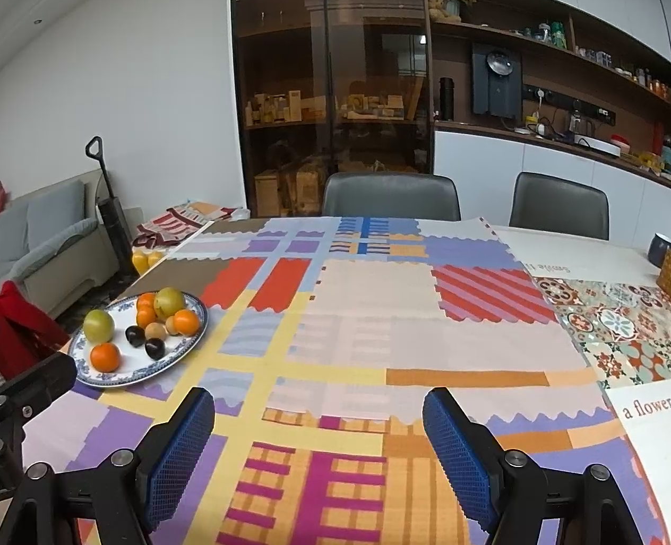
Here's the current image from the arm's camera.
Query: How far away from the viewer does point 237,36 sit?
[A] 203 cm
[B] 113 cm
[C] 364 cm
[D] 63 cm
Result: [B] 113 cm
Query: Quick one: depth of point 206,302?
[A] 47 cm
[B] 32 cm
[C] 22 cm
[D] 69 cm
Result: [A] 47 cm
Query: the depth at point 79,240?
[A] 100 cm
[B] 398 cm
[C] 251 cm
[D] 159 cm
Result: [D] 159 cm
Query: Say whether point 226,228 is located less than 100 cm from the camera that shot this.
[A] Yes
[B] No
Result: [A] Yes
